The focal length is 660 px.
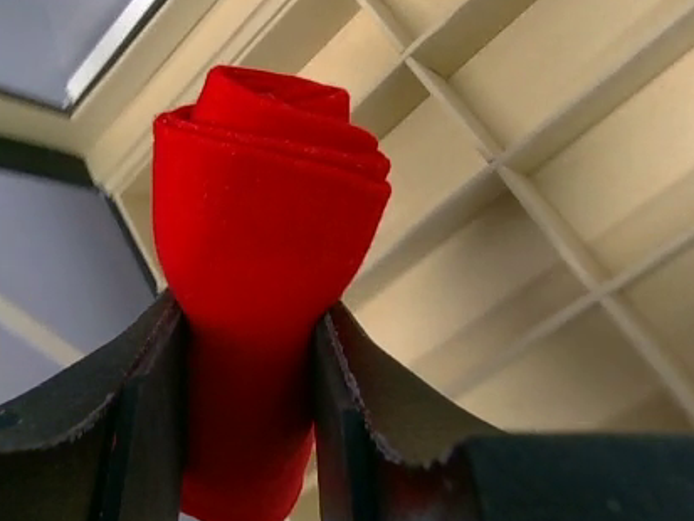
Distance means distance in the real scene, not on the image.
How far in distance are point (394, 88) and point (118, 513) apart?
23.7 centimetres

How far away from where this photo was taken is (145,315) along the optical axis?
4.73 inches

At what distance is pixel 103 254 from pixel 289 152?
0.30 metres

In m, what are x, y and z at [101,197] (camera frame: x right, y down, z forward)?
(-0.142, -0.036, 0.367)

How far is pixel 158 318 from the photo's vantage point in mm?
117

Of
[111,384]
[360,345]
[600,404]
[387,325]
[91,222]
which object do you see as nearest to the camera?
[111,384]

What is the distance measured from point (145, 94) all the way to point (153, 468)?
0.26m

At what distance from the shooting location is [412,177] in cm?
30.4

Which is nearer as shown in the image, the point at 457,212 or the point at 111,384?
the point at 111,384

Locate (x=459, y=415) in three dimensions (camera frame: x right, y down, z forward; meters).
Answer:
(0.013, 0.019, 0.082)

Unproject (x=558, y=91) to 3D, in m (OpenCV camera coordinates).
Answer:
(0.086, -0.069, 0.275)

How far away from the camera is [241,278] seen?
11.6 cm

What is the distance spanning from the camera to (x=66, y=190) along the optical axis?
0.36 m

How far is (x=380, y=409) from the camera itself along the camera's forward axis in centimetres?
8.4

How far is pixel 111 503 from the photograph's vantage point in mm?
71

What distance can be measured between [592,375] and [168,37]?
240 mm

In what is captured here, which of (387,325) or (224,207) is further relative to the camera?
(387,325)

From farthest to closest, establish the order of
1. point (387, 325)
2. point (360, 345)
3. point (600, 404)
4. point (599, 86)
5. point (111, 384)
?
point (387, 325)
point (600, 404)
point (599, 86)
point (360, 345)
point (111, 384)

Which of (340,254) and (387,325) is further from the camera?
(387,325)

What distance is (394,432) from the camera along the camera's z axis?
7.4cm

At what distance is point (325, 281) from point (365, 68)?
20.8 centimetres

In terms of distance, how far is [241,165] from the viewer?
10.8cm

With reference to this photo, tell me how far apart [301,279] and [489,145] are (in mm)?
160
